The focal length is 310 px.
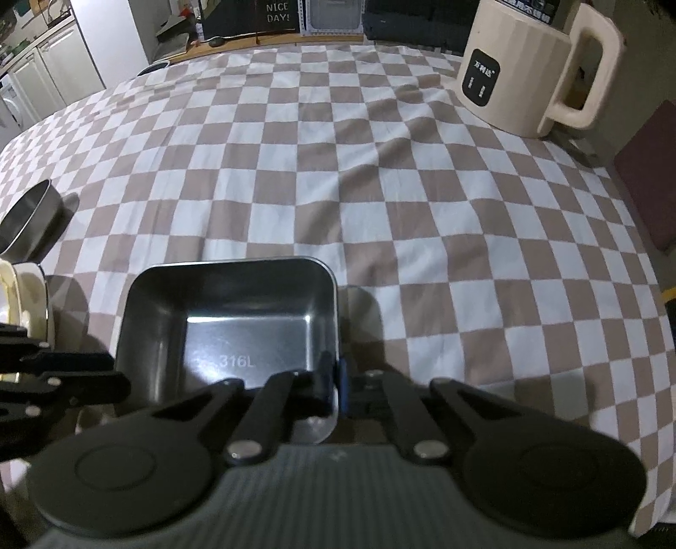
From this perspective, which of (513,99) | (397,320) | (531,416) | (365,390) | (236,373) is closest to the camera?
(531,416)

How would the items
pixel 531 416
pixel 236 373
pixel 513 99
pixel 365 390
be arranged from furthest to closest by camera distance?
pixel 513 99
pixel 236 373
pixel 365 390
pixel 531 416

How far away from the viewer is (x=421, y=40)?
1.174 meters

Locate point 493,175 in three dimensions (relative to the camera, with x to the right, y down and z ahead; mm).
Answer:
(157, -113, 277)

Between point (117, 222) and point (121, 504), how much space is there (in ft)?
0.999

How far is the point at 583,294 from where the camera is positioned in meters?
0.224

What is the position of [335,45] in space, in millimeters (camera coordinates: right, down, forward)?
(-4, -385, 396)

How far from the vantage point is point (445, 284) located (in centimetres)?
22.6

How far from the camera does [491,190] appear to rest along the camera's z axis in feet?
0.879

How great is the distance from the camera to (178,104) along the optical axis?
13.22 inches

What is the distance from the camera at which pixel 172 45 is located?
1449 millimetres

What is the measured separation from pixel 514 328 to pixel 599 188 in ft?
0.858

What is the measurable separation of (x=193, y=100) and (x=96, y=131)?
6.80 inches

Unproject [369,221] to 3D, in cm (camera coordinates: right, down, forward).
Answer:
(2.5, -5.3, 25.0)

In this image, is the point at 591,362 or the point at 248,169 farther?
the point at 248,169

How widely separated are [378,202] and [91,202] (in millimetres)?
315

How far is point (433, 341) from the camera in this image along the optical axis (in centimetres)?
20.8

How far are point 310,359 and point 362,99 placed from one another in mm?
305

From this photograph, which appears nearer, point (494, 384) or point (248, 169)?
point (494, 384)

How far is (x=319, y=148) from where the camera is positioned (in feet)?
0.942

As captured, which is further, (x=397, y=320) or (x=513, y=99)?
(x=513, y=99)

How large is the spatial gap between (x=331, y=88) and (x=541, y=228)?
0.291 m

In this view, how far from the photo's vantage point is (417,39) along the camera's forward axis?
3.845 ft
